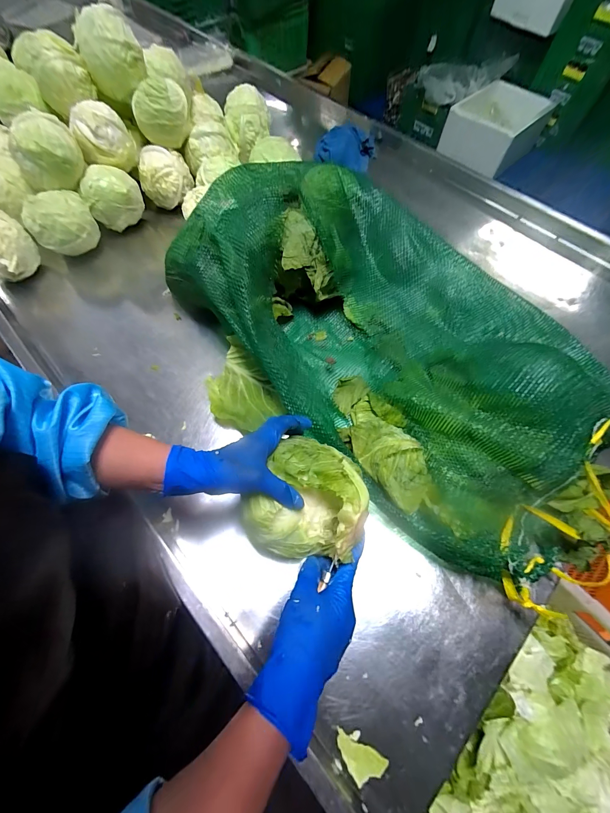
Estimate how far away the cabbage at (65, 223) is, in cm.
69.2
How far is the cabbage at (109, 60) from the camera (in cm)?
78.6
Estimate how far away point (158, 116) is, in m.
0.723
